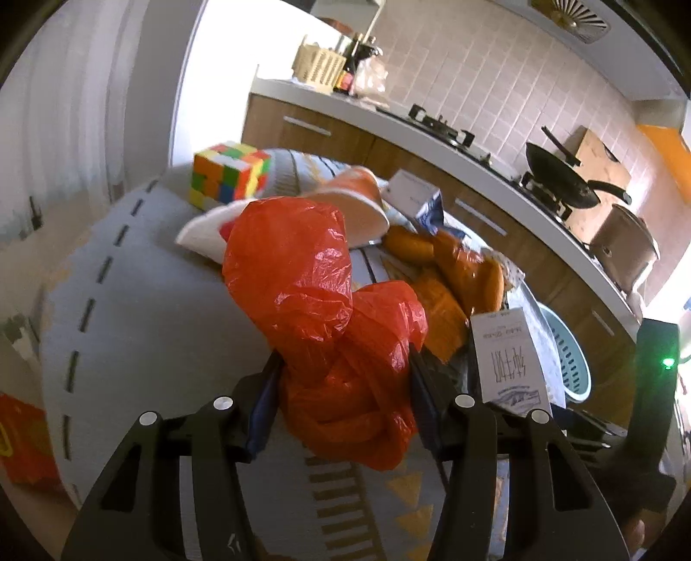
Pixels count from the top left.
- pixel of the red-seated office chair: Red-seated office chair not found
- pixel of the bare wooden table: Not in this picture
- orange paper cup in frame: Yes
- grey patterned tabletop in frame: Yes
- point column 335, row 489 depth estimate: 11.3 cm
